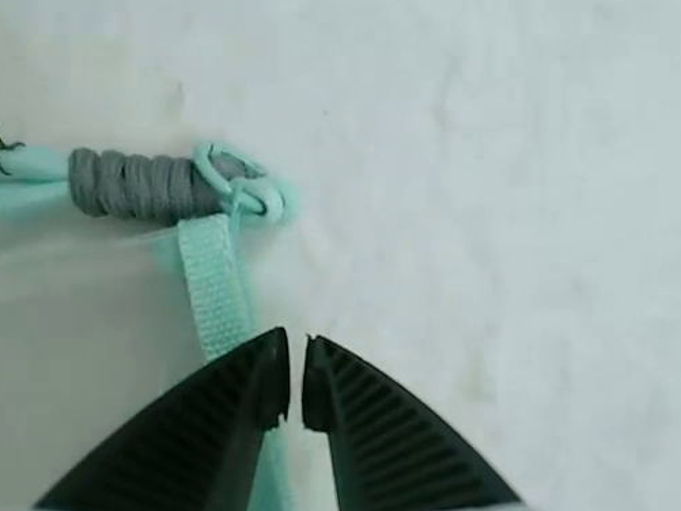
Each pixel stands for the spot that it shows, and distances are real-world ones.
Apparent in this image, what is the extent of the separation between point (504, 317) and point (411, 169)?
0.165ft

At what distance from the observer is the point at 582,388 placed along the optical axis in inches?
6.87

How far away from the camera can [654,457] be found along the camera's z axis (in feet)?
0.569

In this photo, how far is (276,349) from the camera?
128 mm

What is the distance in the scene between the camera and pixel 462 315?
17.5 centimetres

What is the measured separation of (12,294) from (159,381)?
4.7 centimetres

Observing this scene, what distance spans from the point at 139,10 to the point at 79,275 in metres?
0.081

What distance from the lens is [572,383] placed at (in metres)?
0.174

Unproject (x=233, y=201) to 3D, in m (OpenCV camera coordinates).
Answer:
(-0.028, -0.014, 0.157)

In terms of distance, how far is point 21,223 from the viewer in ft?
0.531

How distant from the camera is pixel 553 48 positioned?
0.185 metres

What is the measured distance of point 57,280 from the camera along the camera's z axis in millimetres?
165

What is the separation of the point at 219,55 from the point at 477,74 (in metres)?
0.077

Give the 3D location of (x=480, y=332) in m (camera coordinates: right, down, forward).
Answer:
(0.040, 0.022, 0.175)

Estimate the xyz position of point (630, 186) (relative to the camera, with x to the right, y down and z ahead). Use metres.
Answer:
(0.084, -0.020, 0.181)

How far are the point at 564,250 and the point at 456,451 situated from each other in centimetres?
9.9

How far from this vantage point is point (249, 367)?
0.120m

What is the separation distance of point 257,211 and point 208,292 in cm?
3.2
